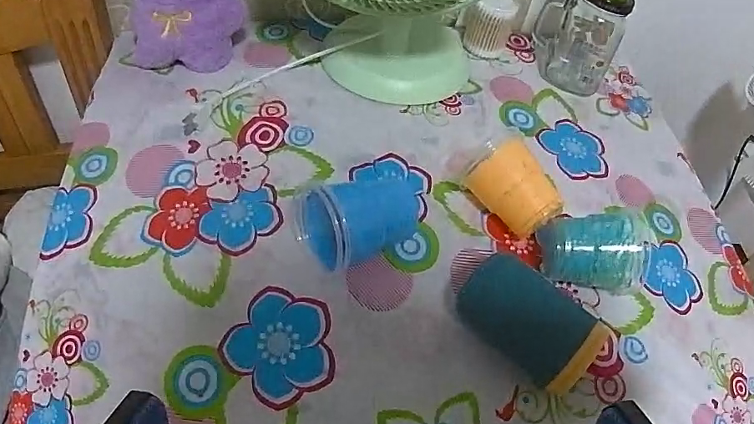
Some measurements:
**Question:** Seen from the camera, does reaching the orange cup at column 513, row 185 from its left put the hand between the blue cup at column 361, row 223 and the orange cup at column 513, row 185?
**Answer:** Yes

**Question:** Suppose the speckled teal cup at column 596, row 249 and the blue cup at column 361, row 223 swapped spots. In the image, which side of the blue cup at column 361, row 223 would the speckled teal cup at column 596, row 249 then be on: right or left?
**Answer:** Left

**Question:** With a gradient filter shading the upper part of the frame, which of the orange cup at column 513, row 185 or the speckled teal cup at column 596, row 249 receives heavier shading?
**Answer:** The orange cup

